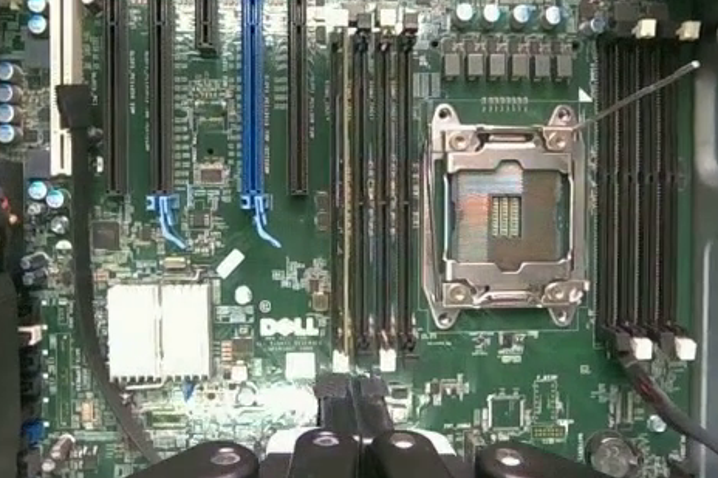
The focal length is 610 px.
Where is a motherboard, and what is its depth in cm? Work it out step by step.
Pixel: (356, 180)
Endpoints: (27, 203), (688, 179)
Size in the image = sqrt((688 - 27)**2 + (203 - 179)**2) = 661 px
True size ~ 30.6 cm
Distance from the camera = focal length * true size / size in the image = 610 * 30.6 / 661 = 28.2 cm
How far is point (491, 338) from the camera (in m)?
0.29
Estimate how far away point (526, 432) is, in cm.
28.7
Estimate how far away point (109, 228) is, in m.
0.28
